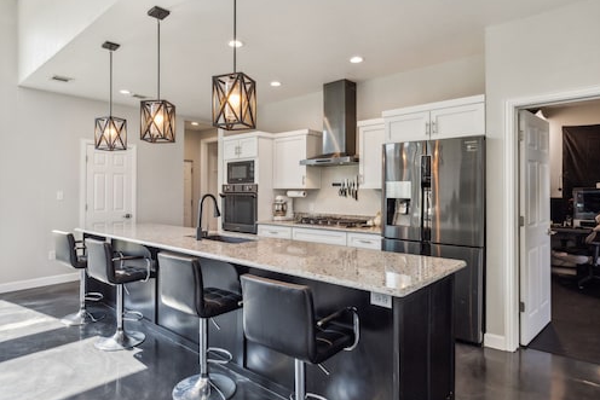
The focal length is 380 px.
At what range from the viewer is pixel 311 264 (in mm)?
2101

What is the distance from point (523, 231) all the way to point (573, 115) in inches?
178

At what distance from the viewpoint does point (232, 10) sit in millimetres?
2828

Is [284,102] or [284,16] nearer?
[284,16]

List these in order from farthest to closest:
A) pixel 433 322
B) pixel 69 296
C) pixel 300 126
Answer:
1. pixel 300 126
2. pixel 69 296
3. pixel 433 322

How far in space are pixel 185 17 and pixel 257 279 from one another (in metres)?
2.21

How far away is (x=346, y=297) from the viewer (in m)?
2.09

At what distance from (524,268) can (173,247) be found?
2.85m

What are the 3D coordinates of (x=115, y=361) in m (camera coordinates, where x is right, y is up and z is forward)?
(-1.40, -1.22, 2.83)

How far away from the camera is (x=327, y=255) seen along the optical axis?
2393 millimetres

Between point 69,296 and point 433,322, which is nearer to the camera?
point 433,322

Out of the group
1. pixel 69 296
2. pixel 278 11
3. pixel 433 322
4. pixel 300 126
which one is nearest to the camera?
pixel 433 322

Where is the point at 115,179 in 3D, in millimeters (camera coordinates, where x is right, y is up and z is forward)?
(-2844, 316, 5650)

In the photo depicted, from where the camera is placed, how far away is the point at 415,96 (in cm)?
446

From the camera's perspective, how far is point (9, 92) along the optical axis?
453 cm

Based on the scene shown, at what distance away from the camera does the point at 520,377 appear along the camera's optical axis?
283cm

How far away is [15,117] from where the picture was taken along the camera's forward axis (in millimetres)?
4597

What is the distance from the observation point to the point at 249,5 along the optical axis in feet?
9.01

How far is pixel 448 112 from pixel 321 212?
2259mm

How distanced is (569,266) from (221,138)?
581 cm

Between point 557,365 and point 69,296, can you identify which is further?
point 69,296

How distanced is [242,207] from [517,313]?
3398mm

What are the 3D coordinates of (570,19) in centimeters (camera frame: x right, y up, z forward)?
(199, 134, 297)
